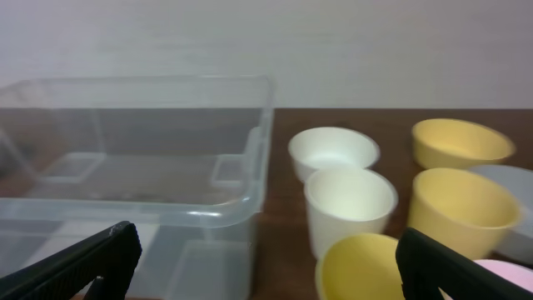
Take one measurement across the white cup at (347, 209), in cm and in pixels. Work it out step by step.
True size ≈ 7.5 cm
Endpoints: (307, 216), (396, 202)
Apparent size = √((396 - 307)² + (216 - 202)²) = 90 px
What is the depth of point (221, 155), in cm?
44.0
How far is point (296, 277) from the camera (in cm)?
26.2
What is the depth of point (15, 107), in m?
0.371
